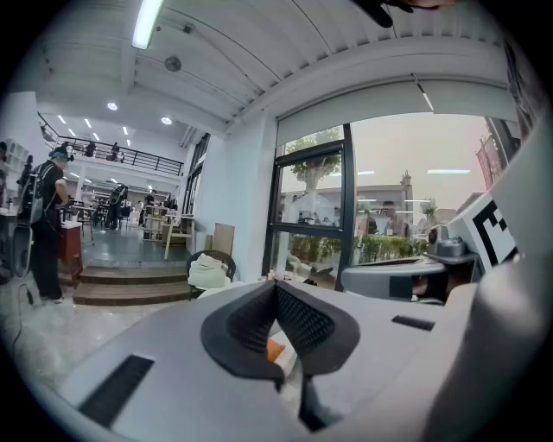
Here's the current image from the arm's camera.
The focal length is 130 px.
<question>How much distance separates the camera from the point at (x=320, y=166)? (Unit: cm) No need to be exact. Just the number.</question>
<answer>127</answer>
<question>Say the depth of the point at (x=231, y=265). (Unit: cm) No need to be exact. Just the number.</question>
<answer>143</answer>
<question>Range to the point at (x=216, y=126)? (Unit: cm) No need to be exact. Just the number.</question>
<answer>197</answer>
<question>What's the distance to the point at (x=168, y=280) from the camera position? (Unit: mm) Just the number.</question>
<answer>1402</answer>
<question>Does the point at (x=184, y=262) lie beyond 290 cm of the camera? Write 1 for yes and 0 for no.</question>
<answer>0</answer>
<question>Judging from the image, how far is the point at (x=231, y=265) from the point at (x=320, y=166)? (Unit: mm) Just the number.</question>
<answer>1480</answer>
